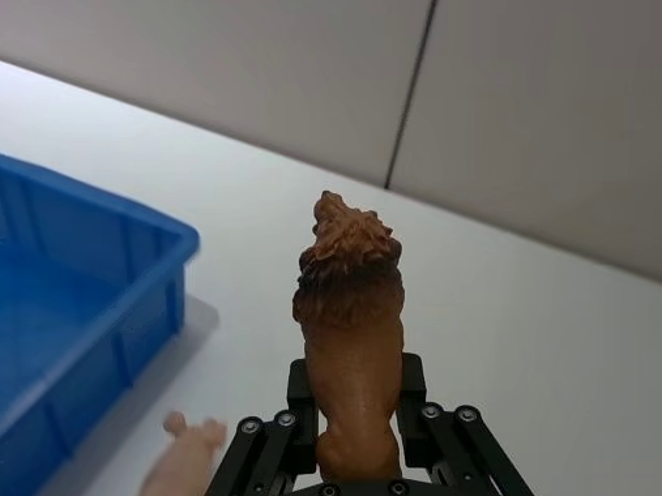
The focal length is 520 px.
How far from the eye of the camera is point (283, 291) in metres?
0.380

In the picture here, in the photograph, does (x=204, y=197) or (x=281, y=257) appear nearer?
(x=281, y=257)

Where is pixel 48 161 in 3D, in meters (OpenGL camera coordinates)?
(-0.253, 0.078, -0.462)

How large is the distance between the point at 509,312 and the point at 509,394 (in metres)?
0.080

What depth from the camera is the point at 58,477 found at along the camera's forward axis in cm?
25.5

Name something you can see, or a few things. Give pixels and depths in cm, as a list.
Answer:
- brown doll (350, 324): 15.0 cm
- pink doll (171, 486): 21.4 cm

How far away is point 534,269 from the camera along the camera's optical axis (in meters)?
0.441

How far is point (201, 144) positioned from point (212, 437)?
0.348 metres

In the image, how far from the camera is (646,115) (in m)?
0.392

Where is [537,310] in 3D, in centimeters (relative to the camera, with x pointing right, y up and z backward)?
(16.2, -4.9, -40.1)

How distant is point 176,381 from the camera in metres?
0.308

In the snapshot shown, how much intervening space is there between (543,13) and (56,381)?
39.6 centimetres

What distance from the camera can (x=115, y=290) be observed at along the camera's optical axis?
13.81 inches

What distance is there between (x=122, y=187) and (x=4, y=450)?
281 mm

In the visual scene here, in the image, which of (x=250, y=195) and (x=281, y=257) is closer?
(x=281, y=257)

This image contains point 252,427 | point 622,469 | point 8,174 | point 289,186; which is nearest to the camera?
point 252,427

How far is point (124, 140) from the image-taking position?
1.653 feet

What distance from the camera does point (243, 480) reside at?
0.427 ft
